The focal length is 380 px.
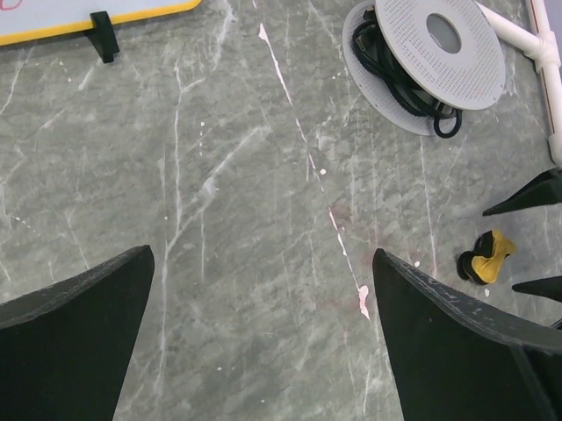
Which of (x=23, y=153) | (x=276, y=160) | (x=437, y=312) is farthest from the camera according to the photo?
(x=276, y=160)

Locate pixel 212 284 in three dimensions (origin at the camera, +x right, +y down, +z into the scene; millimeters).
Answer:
(-56, 60, 308)

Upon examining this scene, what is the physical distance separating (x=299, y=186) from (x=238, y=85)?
4.58 inches

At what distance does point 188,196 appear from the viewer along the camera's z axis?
0.321m

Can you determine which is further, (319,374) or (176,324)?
(319,374)

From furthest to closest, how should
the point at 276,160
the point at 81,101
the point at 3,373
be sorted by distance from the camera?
the point at 276,160 → the point at 81,101 → the point at 3,373

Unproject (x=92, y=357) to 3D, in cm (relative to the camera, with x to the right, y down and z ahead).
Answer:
(-5.1, 4.0, 10.1)

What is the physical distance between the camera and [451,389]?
0.267 feet

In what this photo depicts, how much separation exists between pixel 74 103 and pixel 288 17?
0.836ft

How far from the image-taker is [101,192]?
29.2cm

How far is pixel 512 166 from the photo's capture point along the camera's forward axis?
1.754ft

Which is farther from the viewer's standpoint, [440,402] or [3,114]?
[3,114]

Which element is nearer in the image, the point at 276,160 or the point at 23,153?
the point at 23,153

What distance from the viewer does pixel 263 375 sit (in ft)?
1.001

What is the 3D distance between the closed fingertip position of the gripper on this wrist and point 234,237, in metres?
0.182

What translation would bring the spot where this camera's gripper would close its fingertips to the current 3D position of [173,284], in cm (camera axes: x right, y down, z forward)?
(-7.7, 4.0, 14.6)

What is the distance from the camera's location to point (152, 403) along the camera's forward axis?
26.6 centimetres

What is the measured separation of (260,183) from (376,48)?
9.16 inches

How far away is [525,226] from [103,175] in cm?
51.7

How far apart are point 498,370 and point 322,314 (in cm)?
28.7

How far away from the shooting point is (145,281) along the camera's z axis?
0.466ft

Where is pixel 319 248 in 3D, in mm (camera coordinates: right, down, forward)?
(36, 36, 361)

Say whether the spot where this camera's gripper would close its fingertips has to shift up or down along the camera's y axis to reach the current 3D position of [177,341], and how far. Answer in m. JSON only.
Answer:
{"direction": "down", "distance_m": 0.081}

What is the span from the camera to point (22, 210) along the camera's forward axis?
0.266 m

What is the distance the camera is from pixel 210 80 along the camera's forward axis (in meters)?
0.362

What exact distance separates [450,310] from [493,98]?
43.8 centimetres

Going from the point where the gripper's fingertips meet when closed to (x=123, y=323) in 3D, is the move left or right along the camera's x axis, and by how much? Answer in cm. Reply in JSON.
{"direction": "left", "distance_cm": 4.4}
